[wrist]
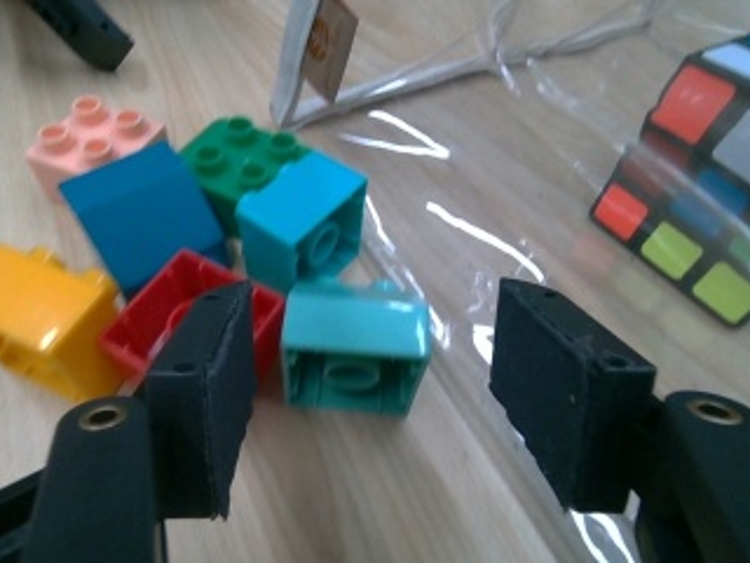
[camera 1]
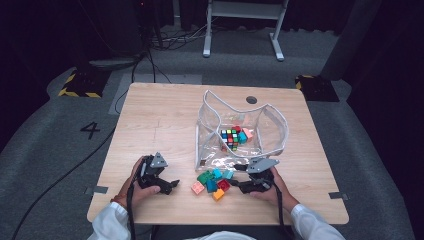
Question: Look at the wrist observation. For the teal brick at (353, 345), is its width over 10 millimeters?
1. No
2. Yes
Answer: 2. Yes

